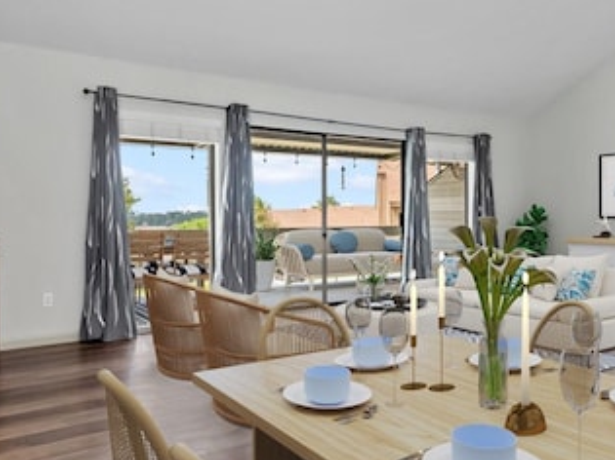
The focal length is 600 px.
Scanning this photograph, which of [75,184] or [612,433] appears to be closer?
[612,433]

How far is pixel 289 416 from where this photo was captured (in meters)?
1.40

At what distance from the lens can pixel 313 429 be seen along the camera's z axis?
51.5 inches

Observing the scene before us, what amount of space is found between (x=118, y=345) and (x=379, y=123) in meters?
3.81

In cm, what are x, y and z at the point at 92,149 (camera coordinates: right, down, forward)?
(-182, -69, 515)

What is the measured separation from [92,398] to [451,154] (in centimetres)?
545

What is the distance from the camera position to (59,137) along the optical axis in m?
5.04

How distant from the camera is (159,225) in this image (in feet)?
20.2

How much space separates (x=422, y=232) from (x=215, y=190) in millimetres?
2621

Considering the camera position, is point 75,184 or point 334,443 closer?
point 334,443

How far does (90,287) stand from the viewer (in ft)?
16.6

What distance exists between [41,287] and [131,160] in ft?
4.71

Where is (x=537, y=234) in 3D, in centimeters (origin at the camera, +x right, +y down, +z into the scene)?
(299, 6, 771)

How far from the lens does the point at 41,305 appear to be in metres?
4.97

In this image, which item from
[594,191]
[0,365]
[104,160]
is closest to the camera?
[0,365]

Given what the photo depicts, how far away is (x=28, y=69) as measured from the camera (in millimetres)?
4911

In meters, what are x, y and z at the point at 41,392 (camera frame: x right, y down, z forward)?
(-1.60, 0.99, 3.68)

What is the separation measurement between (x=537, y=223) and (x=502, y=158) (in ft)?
3.22

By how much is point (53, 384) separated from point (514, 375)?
10.2 feet

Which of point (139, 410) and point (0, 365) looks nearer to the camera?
point (139, 410)

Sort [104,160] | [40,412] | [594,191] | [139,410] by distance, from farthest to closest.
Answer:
1. [594,191]
2. [104,160]
3. [40,412]
4. [139,410]

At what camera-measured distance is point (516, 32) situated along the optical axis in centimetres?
607

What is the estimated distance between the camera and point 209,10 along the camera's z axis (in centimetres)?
489
